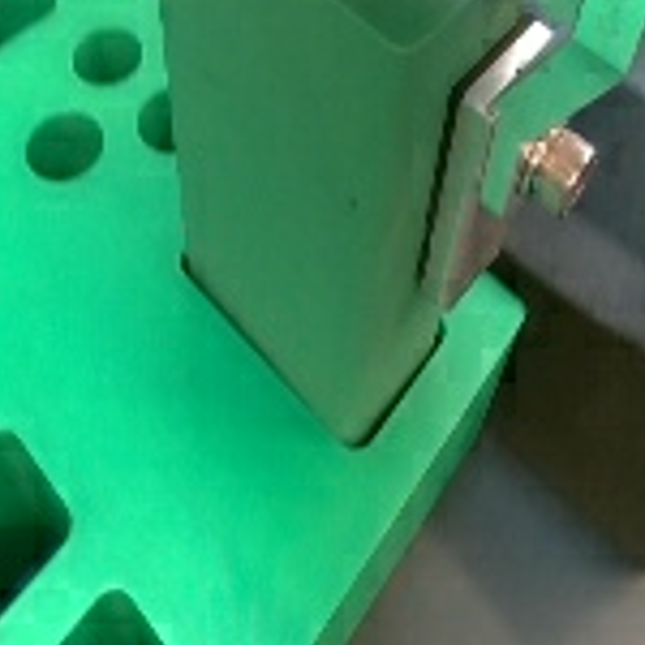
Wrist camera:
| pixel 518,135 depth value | 103 mm |
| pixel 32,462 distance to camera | 142 mm |
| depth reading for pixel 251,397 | 151 mm |
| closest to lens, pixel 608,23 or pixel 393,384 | pixel 608,23 |
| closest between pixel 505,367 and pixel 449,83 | pixel 449,83 |
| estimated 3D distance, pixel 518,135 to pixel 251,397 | 75 mm |
